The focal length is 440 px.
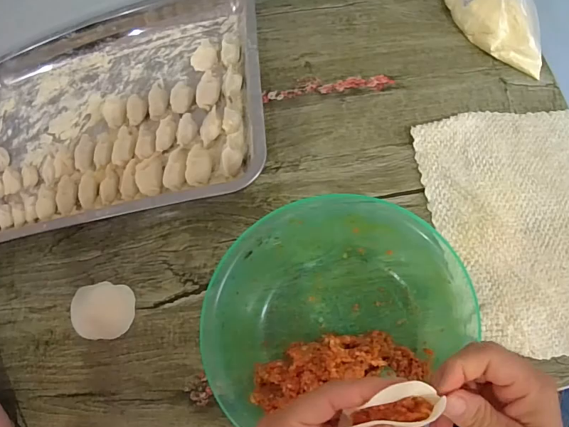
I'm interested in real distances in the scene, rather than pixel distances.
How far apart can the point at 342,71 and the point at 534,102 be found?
25.0 cm

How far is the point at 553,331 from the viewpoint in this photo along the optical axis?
375 mm

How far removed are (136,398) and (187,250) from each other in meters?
0.17

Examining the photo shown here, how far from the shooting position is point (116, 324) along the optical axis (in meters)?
0.46

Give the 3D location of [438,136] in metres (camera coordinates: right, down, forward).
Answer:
(0.172, -0.090, 0.468)

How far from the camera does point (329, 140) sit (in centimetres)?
49.6

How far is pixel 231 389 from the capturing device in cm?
35.4

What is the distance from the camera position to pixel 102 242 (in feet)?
1.64

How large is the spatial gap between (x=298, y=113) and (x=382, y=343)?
282 mm

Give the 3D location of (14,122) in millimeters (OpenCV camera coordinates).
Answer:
(-435, -158, 598)

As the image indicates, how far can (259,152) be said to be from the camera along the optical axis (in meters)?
0.45

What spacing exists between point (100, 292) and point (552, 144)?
0.56 meters

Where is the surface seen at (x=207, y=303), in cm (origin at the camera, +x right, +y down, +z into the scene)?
(-6.8, 7.7, 37.0)

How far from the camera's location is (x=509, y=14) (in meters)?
0.48

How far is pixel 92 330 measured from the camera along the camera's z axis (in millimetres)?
457

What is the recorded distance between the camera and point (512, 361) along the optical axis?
8.41 inches
